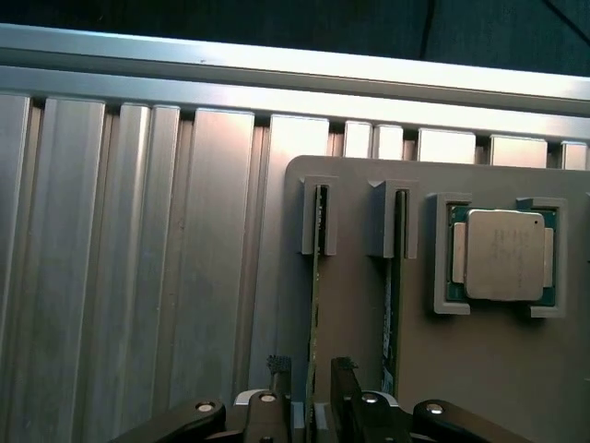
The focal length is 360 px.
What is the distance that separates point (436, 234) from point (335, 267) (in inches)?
2.03

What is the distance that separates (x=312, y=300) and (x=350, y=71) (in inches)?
4.87

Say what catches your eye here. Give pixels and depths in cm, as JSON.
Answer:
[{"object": "square silver processor", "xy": [502, 254], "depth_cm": 17.1}, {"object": "grey holder", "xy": [461, 387], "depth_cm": 18.1}]

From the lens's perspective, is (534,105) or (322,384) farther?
(534,105)

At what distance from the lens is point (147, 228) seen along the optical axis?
0.624 feet

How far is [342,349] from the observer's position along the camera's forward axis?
0.594ft

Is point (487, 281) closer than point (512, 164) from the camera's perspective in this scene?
Yes

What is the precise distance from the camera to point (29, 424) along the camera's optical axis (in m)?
0.184

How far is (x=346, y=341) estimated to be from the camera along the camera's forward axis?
18.1cm

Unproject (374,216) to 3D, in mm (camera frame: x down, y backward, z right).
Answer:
(-5, -178, 39)

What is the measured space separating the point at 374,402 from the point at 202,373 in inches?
4.33

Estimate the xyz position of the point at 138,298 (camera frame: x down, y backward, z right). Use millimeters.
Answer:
(38, -188, -81)

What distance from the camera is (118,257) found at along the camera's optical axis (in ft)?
0.620

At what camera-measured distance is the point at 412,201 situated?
16.2 centimetres

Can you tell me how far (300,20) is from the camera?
106.9cm

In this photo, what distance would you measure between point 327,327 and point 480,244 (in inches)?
3.29

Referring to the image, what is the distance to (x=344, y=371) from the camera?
0.427ft
